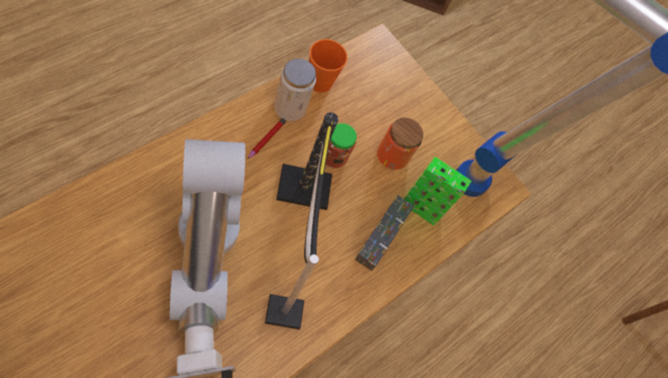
distance camera the jar at pixel (x=400, y=143)
Give it in m.
=> Around 1.41 metres
closest to cam between the spot at pixel (x=471, y=192) and the spot at pixel (x=164, y=261)?
=> The spot at pixel (x=164, y=261)
Depth reading at the cup at pixel (x=327, y=60), in m?
=> Around 1.55 metres
Estimate the distance between the camera and the spot at pixel (x=294, y=98). Give it in m.
=> Around 1.42 metres
depth of the spot at pixel (x=285, y=116)
Give it in m.
=> Around 1.49 metres
Check: the spot at pixel (x=447, y=183) nearer than 3 metres to camera?
=> Yes
